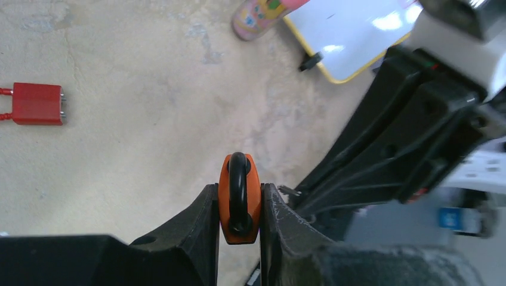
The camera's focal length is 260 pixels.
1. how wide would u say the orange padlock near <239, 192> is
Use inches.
Maybe 0.8in.
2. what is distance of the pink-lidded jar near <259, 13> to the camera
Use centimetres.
Depth: 31.7cm.
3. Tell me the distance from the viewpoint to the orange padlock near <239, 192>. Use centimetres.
Its depth is about 11.3cm.
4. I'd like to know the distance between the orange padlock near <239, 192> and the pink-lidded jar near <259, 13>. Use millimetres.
About 276mm, straight-line.
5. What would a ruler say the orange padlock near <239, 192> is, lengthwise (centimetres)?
Estimated 4.2cm.
